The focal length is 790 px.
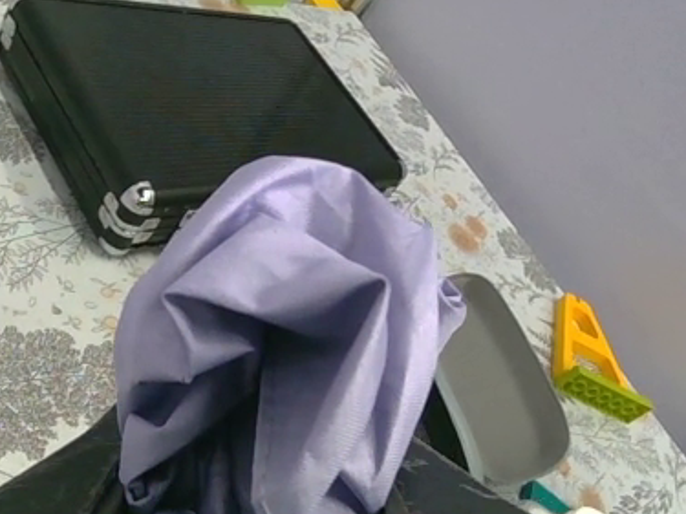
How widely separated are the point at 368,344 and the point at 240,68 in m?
0.595

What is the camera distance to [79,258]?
513 mm

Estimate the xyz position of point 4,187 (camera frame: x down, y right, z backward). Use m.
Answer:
(-0.047, -0.229, -0.513)

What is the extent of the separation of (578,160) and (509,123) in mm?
93

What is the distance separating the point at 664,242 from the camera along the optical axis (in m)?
0.844

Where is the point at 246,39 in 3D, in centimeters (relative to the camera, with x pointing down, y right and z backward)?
(-19.0, -8.6, -69.0)

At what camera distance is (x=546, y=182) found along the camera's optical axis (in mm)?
917

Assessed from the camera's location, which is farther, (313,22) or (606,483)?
(313,22)

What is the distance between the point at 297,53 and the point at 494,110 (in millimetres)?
312

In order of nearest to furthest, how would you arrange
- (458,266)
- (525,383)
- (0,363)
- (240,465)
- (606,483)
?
(240,465) < (0,363) < (525,383) < (606,483) < (458,266)

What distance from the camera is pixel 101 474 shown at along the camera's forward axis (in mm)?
90

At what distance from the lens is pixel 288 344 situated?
93 mm

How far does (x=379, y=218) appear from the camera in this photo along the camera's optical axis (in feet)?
0.333

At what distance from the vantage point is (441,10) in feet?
3.215

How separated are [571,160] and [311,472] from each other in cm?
86.1

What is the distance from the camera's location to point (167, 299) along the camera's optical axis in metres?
0.088

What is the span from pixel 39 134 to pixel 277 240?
0.521 meters

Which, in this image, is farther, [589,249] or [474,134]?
[474,134]

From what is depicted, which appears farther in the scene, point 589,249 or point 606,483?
point 589,249

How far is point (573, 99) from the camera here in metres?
0.887

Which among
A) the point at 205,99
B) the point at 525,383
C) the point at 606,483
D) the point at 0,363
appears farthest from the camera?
the point at 606,483

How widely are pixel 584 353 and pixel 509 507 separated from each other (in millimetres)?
765

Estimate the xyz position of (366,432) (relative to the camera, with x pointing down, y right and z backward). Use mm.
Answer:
(20, 3, -90)
